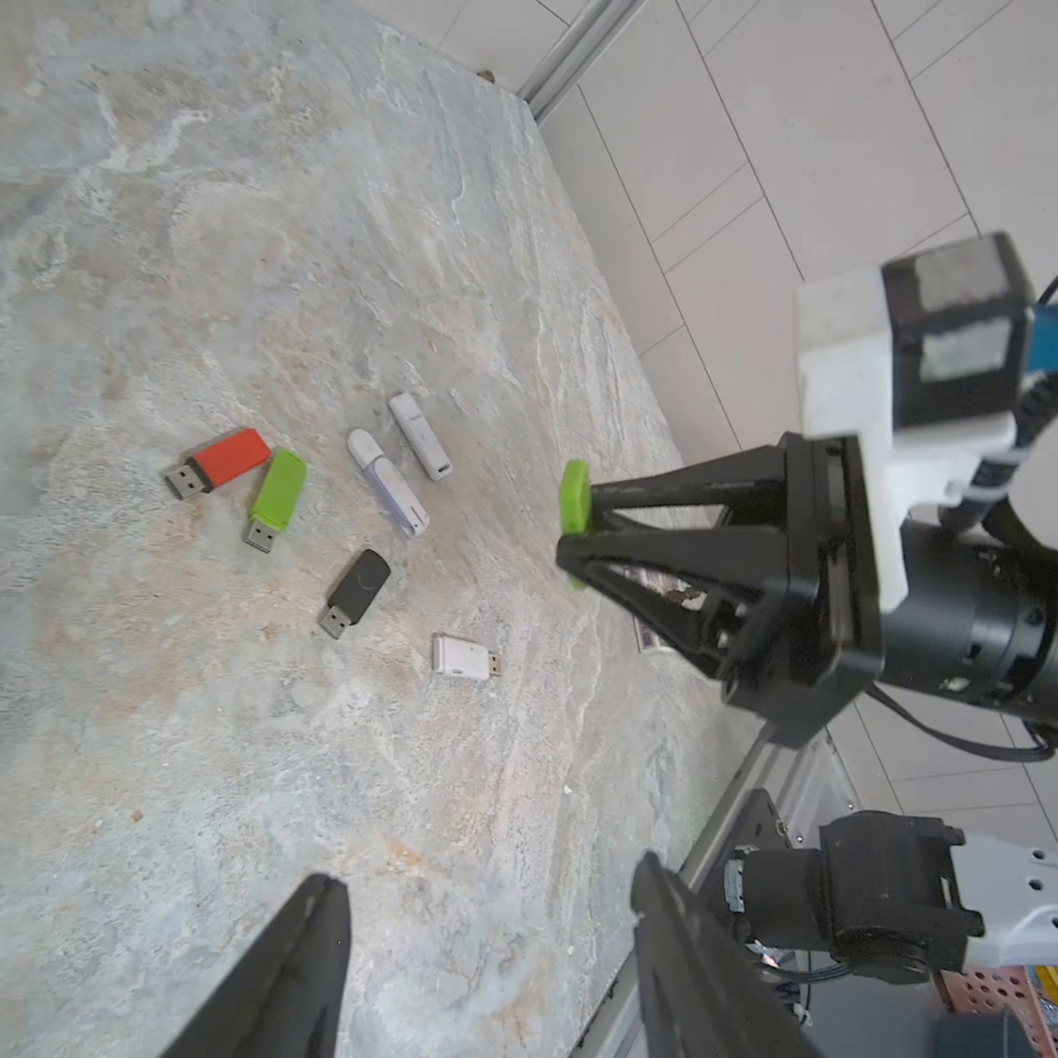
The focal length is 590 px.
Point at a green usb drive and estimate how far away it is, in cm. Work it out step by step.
Position in the image: (276, 504)
Opposite edges: (259, 548), (294, 453)
Apparent size = sqrt((294 - 259)^2 + (548 - 453)^2) = 101 px
True size: about 5.1 cm
Distance from the camera = focal length * true size / apparent size = 590 * 5.1 / 101 = 29.8 cm
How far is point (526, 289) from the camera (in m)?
0.541
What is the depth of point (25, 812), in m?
0.195
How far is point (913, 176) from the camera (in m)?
0.536
